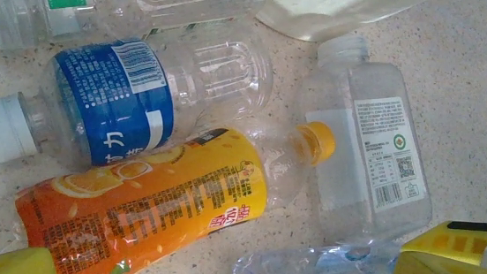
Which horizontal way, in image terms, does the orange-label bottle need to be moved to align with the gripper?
right
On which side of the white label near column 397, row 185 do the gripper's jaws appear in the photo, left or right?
left
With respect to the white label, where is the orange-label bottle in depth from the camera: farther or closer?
closer
